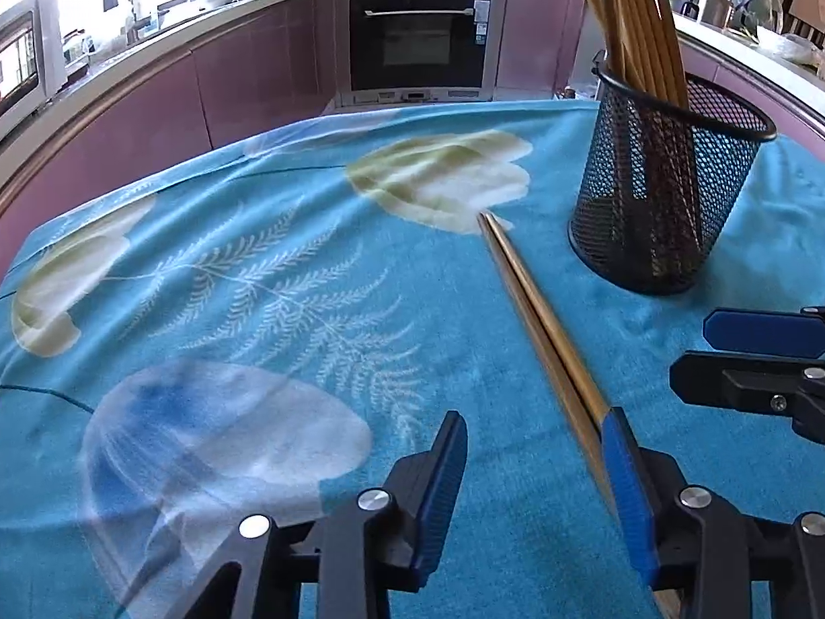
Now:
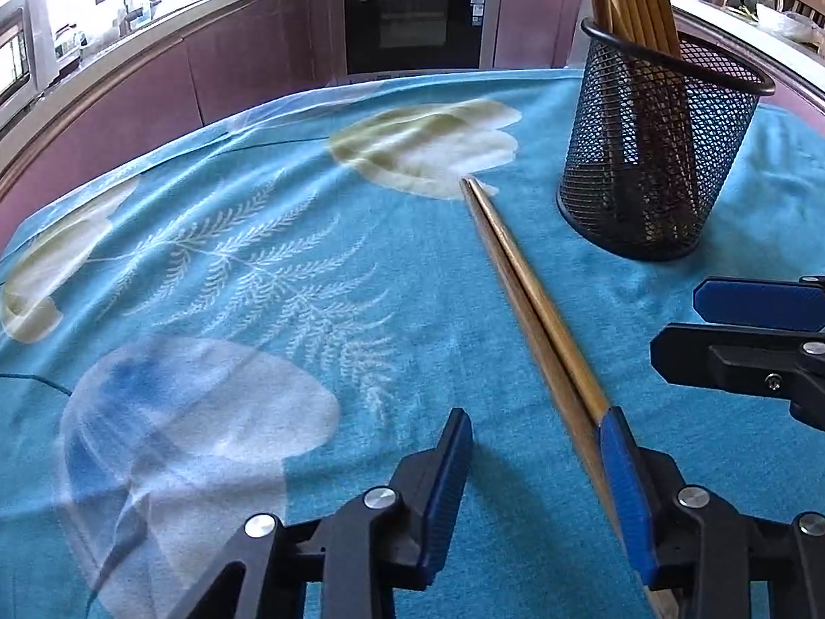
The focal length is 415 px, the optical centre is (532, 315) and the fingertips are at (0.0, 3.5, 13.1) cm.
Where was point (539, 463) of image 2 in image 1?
[558, 484]
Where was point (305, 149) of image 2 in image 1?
[324, 176]
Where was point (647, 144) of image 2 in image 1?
[656, 187]
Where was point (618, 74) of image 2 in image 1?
[630, 121]
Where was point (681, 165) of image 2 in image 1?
[687, 207]
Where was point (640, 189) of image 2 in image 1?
[648, 228]
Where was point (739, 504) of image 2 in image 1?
[741, 506]
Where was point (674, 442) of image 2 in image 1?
[681, 462]
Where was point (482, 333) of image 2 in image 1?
[503, 364]
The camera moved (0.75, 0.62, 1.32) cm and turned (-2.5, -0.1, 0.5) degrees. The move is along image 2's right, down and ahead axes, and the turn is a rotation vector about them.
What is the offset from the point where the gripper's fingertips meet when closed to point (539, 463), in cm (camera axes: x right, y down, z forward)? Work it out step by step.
Match in image 1: (558, 484)
Lens distortion: small
With the camera's turn undone = (558, 484) rotated by (2.5, 0.1, -0.5) degrees = (560, 463)
Parallax in x = 560 − 539 = 21 px
Pixels from centre = 560 − 532 = 28 px
Depth = (focal length × move right − pixels from centre × move ahead) / parallax = (415 × 0.75 − 28 × 1.32) / 21 = (311.25 − 36.96) / 21 = 274.29 / 21 = 13.1 cm
Right of the camera ≈ 0.2 cm
Down from the camera ≈ 4.9 cm
Offset = (right, down, depth) − fingertips = (0.2, 4.9, 13.1) − (0.0, 3.5, 13.1) = (0.2, 1.4, 0.0) cm
Between the fingers? maybe
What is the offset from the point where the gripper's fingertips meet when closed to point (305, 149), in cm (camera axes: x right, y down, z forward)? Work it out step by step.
Match in image 1: (324, 176)
Lens distortion: too large to triangulate
Depth ≈ 22.1 cm
Right of the camera ≈ -14.6 cm
Down from the camera ≈ -10.6 cm
Offset = (right, down, depth) − fingertips = (-14.6, -10.6, 22.1) − (0.0, 3.5, 13.1) = (-14.6, -14.1, 9.0) cm
Between the fingers? no
